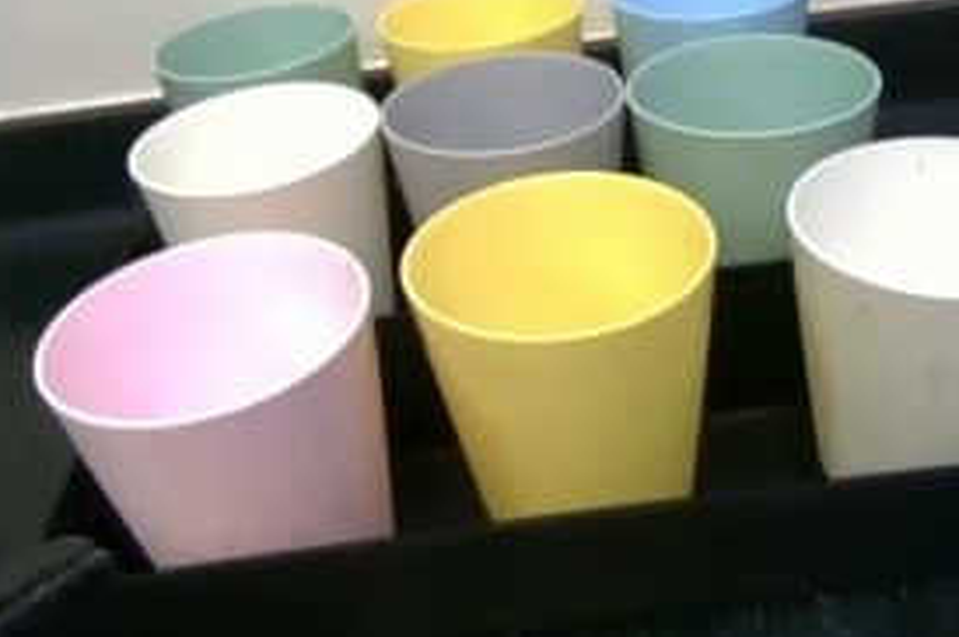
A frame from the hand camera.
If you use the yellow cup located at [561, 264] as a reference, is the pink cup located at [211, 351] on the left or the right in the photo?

Left.

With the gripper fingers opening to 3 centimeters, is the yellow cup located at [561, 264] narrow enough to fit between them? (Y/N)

N.

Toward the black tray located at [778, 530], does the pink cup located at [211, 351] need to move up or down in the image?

Down.

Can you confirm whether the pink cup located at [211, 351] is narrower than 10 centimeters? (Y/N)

Y.

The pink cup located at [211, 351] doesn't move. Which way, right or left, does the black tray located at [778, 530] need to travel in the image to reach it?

Left.

